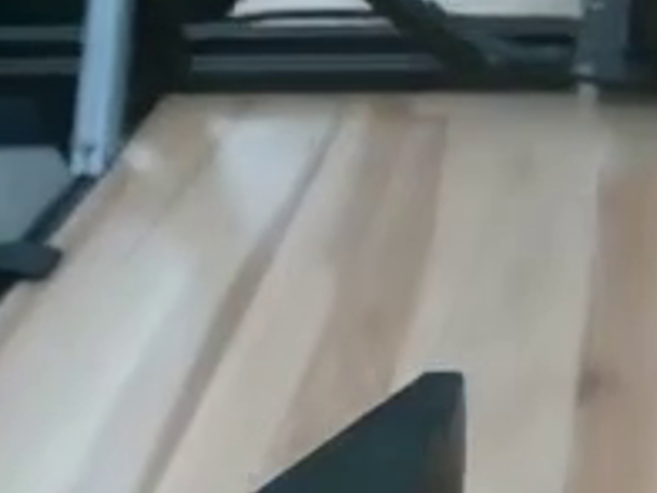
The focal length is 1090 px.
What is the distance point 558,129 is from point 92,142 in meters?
0.302

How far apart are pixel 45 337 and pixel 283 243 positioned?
0.441 feet

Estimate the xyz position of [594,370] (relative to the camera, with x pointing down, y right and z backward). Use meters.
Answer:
(0.059, 0.127, -0.506)

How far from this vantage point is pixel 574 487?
17.82 inches

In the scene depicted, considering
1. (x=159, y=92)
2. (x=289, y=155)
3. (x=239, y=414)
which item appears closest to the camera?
(x=239, y=414)

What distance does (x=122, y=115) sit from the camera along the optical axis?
0.763 metres

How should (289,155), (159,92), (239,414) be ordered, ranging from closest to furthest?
(239,414), (289,155), (159,92)

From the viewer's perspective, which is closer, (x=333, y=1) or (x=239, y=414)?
(x=239, y=414)

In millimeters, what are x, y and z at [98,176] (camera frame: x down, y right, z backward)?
(-46, -143, -737)

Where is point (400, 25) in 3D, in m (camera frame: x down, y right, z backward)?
(-0.153, 0.052, -0.753)

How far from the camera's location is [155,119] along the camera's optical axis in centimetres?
79.1

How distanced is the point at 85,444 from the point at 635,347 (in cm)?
26.1

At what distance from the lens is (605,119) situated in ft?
2.280

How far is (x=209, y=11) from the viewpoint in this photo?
33.38 inches

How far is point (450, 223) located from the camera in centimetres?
62.7

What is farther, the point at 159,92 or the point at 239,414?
the point at 159,92

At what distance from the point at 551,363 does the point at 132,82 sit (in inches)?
15.85

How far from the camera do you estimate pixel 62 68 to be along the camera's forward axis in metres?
0.838

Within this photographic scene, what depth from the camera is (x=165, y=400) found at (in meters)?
0.546

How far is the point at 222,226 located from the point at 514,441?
251mm

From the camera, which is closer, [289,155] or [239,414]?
[239,414]

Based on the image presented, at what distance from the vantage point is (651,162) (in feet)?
2.114

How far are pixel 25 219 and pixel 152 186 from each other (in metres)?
0.078
